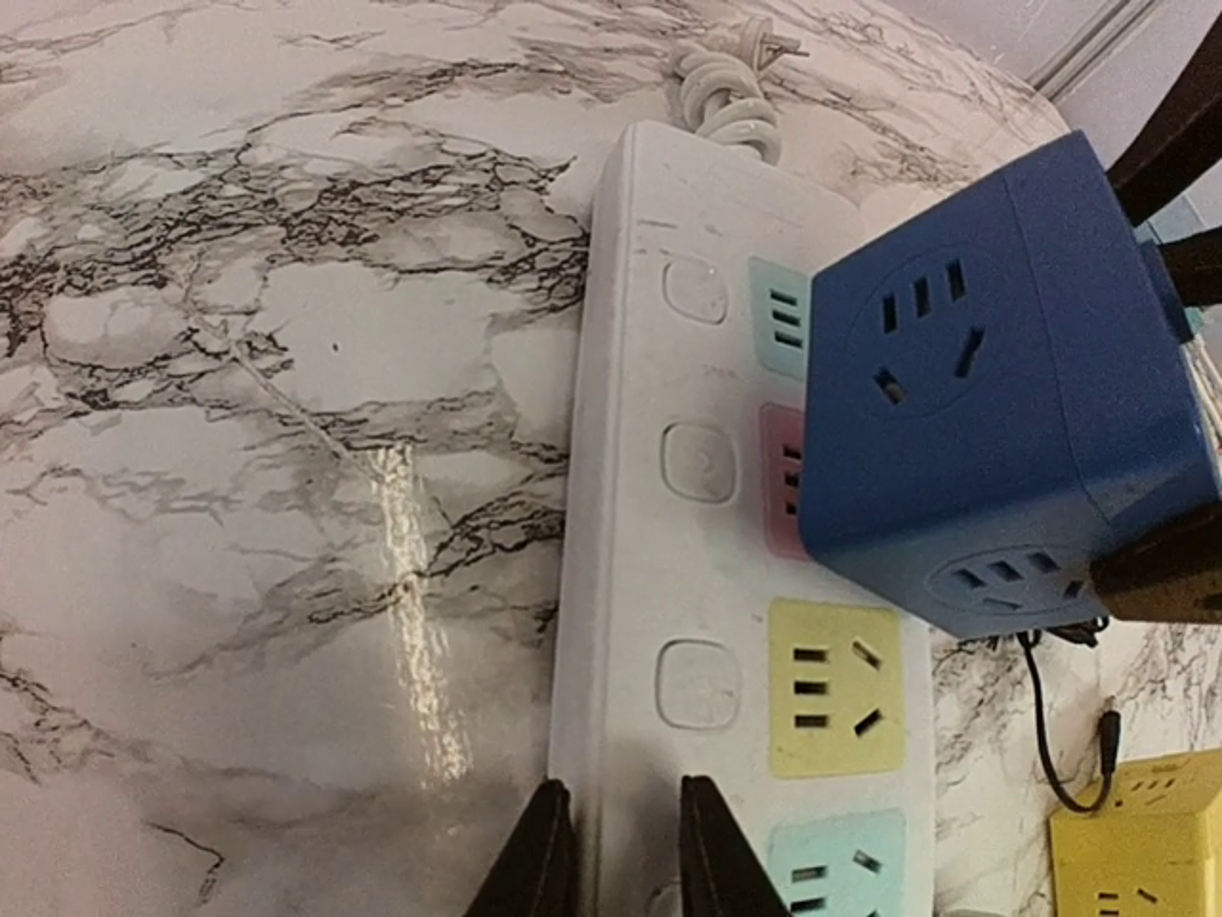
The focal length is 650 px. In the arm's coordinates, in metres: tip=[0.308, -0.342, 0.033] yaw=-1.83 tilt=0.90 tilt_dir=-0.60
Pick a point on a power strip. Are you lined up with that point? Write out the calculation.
Power strip: at (718, 658)
Where the gripper would land, going straight down: (629, 807)
Offset right in the picture ≈ 0.016 m
Offset up in the picture ≈ 0.024 m
Picture right, in the arm's axes = (cos(yaw), sin(yaw)) = (cos(-1.83), sin(-1.83)) = (-0.256, -0.967)
Picture up, in the arm's axes = (-sin(yaw), cos(yaw)) = (0.967, -0.256)
Move = offset right × picture right + offset up × picture up = 0.016 × (-0.256, -0.967) + 0.024 × (0.967, -0.256) = (0.019, -0.022) m
New position = tip + move = (0.308, -0.342) + (0.019, -0.022) = (0.327, -0.364) m
Distance to move = √(0.019² + (-0.022)²) = 0.029 m
Lined up (within 0.02 m)? 0.029 ≥ 0.02, so no
